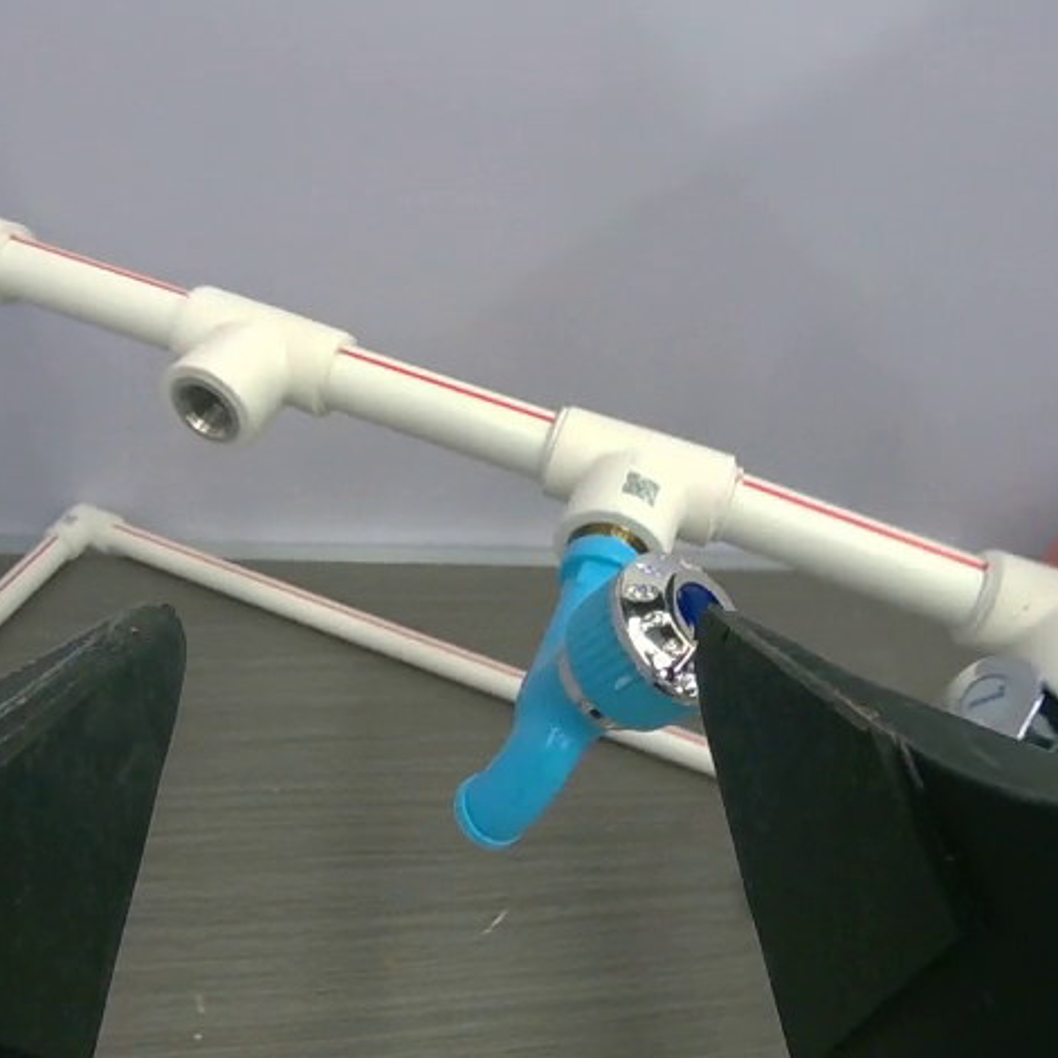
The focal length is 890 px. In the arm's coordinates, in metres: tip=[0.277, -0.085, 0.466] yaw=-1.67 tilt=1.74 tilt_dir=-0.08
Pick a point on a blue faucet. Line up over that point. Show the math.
Blue faucet: at (614, 666)
Spot straight below the gripper: below the image
Gap right in the image ≈ 0.046 m
Gap up in the image ≈ 0.033 m
Image right, in the arm's axes = (cos(yaw), sin(yaw)) = (cos(-1.67), sin(-1.67)) = (-0.099, -0.995)
Image up, in the arm's axes = (-sin(yaw), cos(yaw)) = (0.995, -0.099)
Move = gap right × image right + gap up × image up = 0.046 × (-0.099, -0.995) + 0.033 × (0.995, -0.099) = (0.028, -0.049) m
Target = tip + move = (0.277, -0.085) + (0.028, -0.049) = (0.305, -0.134) m
Length of the move = √(0.028² + (-0.049)²) = 0.056 m
Lined up to begin with (within 0.02 m)? 0.056 ≥ 0.02, so no
